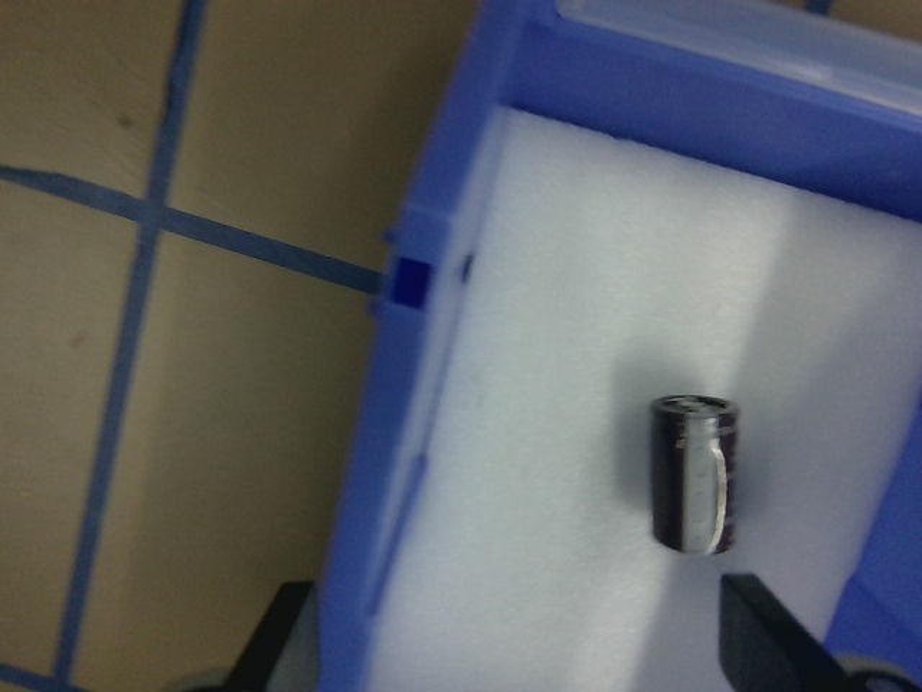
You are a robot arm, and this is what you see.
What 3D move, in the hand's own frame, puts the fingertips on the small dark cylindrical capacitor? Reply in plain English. Looks like 7.6 cm to the right, 0.2 cm up and 9.5 cm forward.
